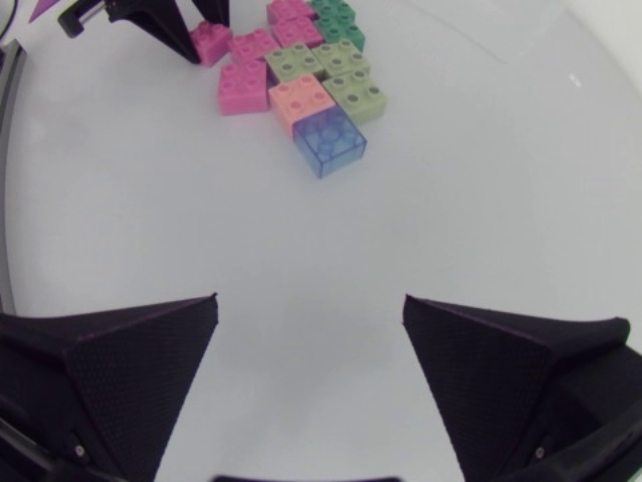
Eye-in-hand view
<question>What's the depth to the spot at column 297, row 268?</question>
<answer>around 6.5 in</answer>
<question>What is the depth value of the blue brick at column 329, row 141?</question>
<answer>around 6.4 in</answer>
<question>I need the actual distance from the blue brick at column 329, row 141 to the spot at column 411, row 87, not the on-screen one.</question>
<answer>around 3.7 in</answer>
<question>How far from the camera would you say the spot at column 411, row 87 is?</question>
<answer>around 7.9 in</answer>
